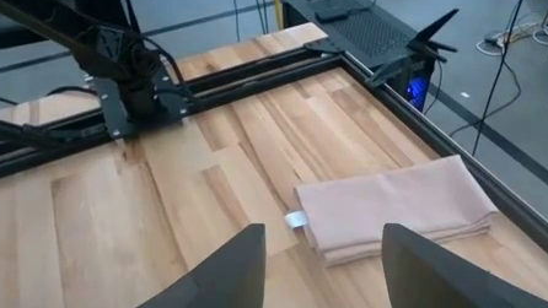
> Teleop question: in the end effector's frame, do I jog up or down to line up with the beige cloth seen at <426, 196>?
Down.
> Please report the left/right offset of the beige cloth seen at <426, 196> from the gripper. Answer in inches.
Right: 6.5 inches.
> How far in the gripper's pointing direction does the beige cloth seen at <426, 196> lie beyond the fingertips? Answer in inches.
14.9 inches.
